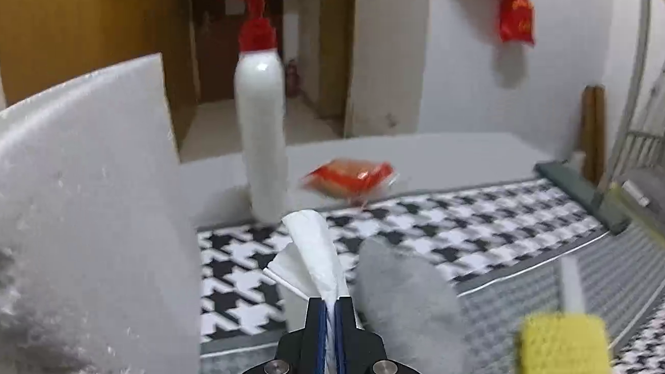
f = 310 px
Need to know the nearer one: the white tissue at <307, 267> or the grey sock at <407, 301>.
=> The white tissue
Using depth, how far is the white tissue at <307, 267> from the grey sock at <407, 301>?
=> 6.5 centimetres
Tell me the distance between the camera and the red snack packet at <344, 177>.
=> 30.4 centimetres
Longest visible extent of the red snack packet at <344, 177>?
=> 8.5 centimetres
